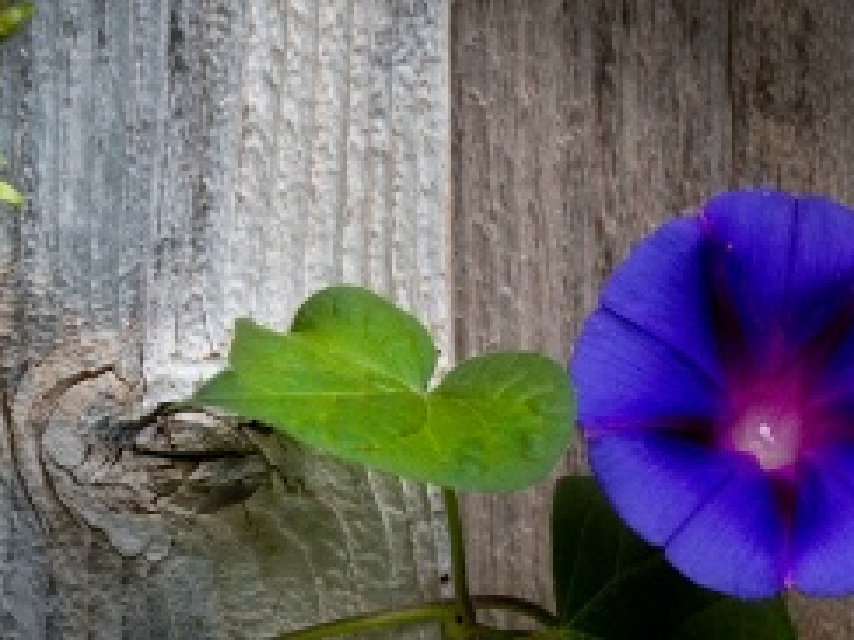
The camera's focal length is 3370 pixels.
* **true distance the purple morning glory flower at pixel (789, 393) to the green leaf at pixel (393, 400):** 3.2 inches.
